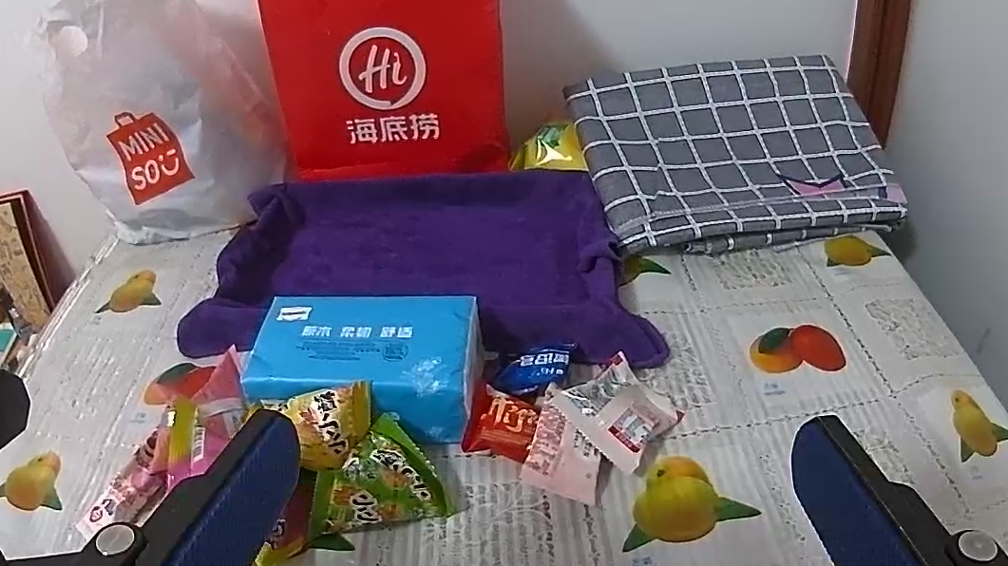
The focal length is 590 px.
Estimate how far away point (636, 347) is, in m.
0.42
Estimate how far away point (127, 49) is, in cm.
41.6
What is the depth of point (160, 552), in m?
0.06
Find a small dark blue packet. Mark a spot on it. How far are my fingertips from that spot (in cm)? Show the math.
Where the fingertips would meet: at (552, 410), depth: about 12.9 cm
Small dark blue packet: at (532, 372), depth: about 38.7 cm
Forward = object depth - fingertip depth = 38.7 - 12.9 = 25.8 cm
Right of the fingertips: about -1.1 cm
Down from the fingertips: about 4.6 cm
Distance = sqrt(forward^2 + right^2 + down^2) = sqrt(25.8^2 + (-1.1)^2 + 4.6^2) = 26.2 cm
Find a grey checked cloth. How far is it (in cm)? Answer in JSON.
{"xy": [706, 158], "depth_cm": 58.4}
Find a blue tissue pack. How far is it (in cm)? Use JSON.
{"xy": [416, 350], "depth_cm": 35.8}
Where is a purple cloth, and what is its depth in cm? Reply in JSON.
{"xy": [526, 243], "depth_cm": 54.2}
